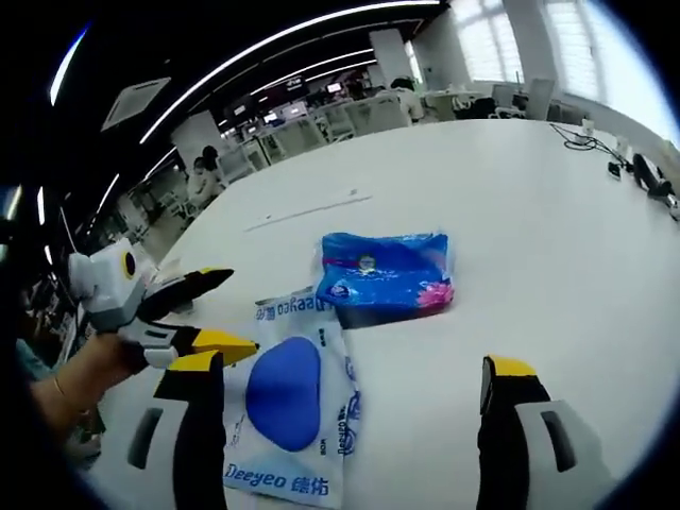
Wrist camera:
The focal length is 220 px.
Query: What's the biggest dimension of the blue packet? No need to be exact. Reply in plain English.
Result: Somewhere around 13 cm.
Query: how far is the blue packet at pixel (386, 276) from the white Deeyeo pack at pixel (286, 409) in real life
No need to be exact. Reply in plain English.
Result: Approximately 16 cm.
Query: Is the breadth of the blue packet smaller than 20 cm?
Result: yes
